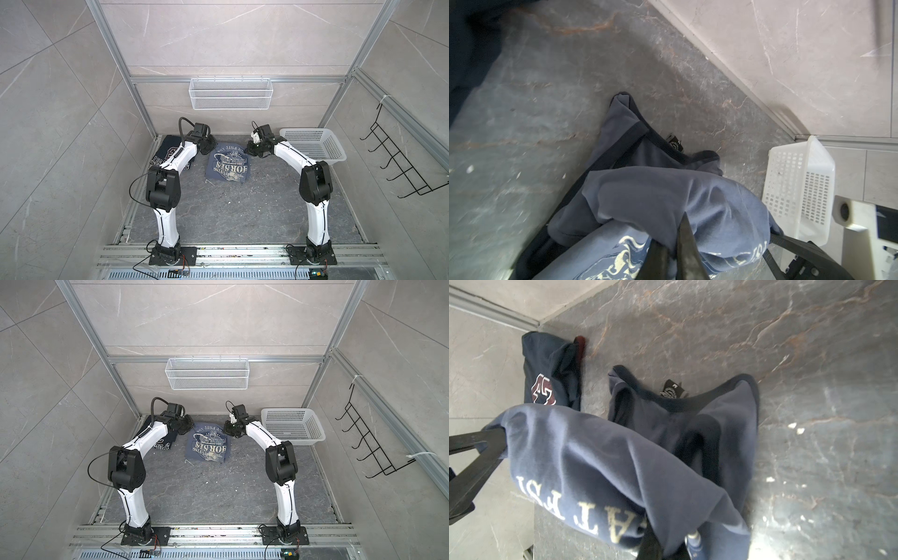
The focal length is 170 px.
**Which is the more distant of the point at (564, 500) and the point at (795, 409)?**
point at (795, 409)

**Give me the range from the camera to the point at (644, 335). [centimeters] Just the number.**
25.6

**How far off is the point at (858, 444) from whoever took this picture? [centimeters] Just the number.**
14.0

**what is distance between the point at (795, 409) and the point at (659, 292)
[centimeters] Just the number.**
22.7

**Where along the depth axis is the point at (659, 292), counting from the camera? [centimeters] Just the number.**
23.9

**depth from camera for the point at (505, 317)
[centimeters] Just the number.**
45.4

